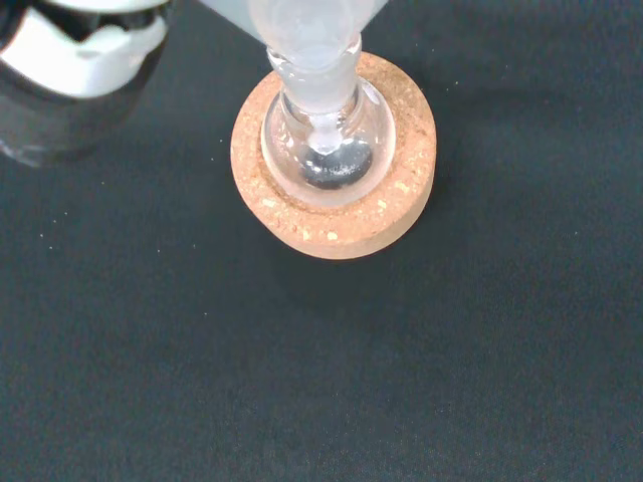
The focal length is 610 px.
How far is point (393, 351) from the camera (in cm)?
23.7
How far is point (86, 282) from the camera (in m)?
0.26
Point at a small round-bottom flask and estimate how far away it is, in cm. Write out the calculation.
Pixel: (329, 126)
Endpoints: (262, 134), (391, 115)
Size in pixels = sqrt((391 - 262)^2 + (134 - 115)^2) = 130 px
Actual size ≈ 4.8 cm
Distance from the camera = focal length * actual size / size in pixels = 610 * 4.8 / 130 = 22.5 cm
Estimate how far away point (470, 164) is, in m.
0.25
